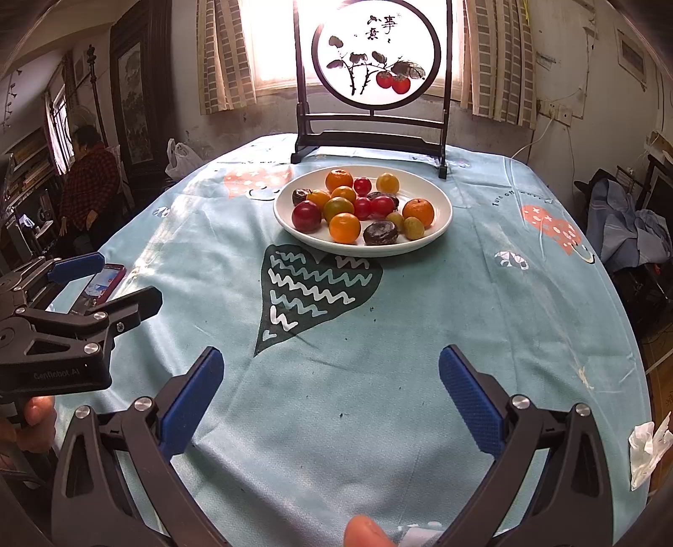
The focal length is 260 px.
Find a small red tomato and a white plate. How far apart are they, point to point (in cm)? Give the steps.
Small red tomato: at (307, 217), depth ≈ 32.4 cm
White plate: at (412, 187), depth ≈ 41.4 cm
Offset across the image ≈ 18.7 cm
Depth offset = 41.4 - 32.4 = 9.0 cm
Straight-line distance = √(offset across the image² + depth offset²) = √(18.7² + 9.0²) = 20.8 cm
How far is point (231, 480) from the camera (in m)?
0.134
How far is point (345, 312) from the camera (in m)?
0.254
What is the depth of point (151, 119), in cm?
108.1
